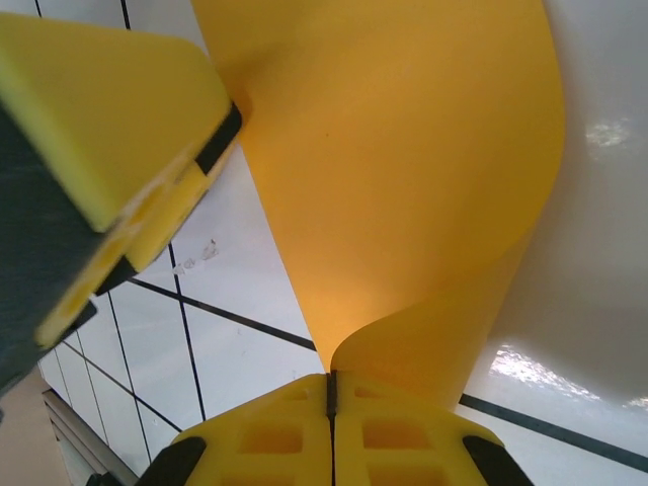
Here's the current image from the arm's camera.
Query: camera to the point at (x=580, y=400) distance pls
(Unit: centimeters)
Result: Maybe 9.2 cm.
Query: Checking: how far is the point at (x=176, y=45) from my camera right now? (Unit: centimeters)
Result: About 7.7 cm from the camera.
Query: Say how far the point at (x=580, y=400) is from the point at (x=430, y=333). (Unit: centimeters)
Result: I get 3.8 cm.
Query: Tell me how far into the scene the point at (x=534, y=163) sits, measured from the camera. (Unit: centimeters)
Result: I'd say 8.4 cm.
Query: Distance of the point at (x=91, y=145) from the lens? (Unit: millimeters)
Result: I'd say 60 mm.
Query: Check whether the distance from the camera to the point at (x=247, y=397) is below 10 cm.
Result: Nope
